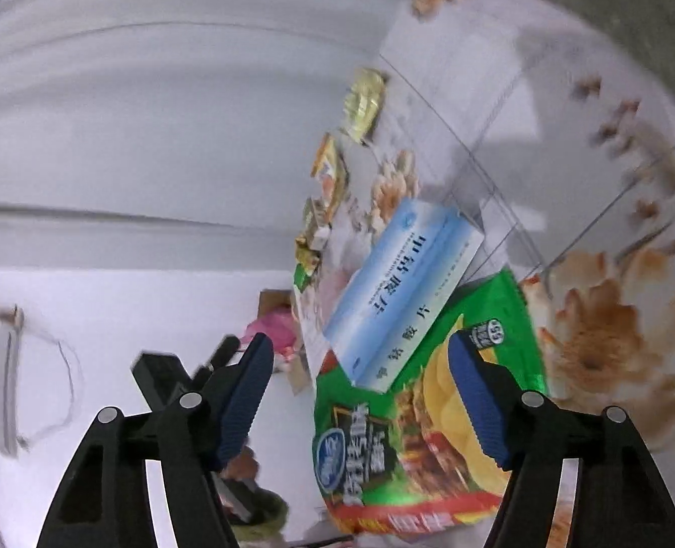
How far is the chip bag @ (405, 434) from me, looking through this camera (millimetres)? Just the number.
179
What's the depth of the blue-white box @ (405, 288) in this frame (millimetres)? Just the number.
193
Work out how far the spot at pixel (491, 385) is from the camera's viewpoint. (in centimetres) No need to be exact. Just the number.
8
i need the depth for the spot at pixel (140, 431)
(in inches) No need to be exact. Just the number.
3
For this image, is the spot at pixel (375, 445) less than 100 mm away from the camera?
No.
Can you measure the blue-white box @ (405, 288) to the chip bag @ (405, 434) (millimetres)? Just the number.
97
